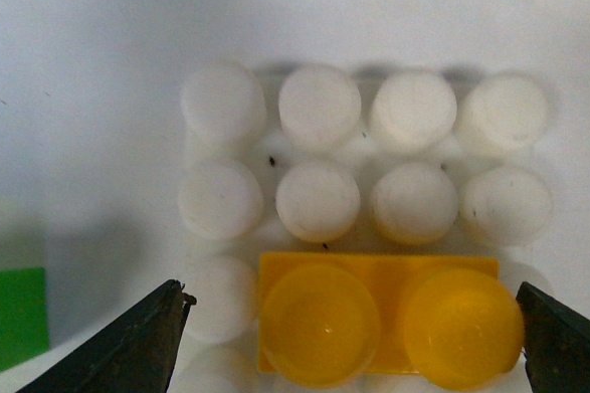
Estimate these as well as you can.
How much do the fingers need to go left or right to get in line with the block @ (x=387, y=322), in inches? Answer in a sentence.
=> The TCP must translate sideways to align with the block @ (x=387, y=322), by 0.4 in to the right.
